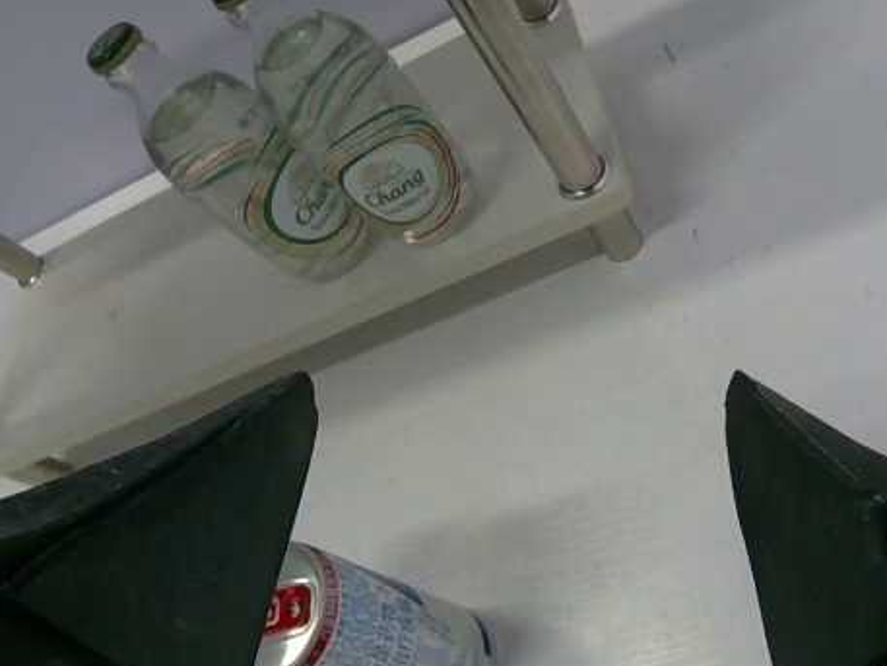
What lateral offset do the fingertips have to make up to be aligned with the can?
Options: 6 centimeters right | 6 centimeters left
6 centimeters left
